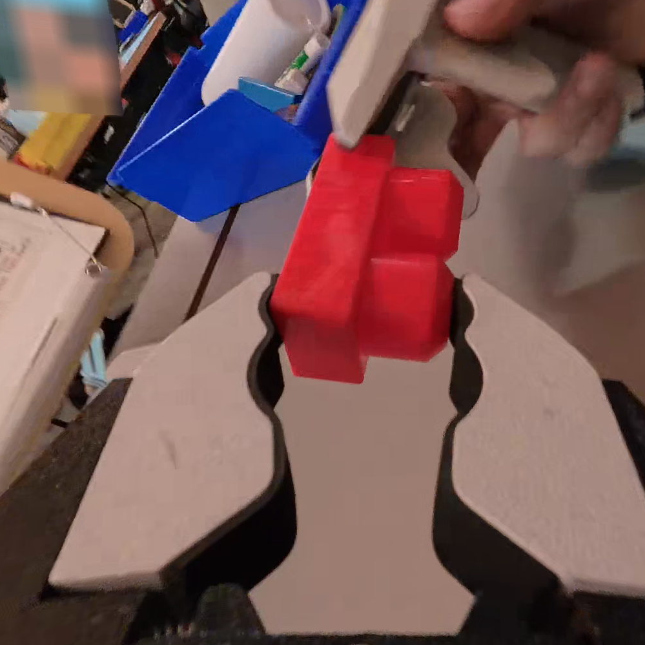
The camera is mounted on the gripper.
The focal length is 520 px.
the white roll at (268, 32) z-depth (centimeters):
48.6
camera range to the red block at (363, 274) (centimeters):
11.8
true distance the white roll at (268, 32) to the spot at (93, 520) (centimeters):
50.9
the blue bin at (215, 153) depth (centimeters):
47.3
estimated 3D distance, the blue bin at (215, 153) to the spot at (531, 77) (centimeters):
36.9
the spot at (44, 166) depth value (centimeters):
178.2
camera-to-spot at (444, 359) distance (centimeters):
24.6
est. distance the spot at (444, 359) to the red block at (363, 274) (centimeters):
14.0
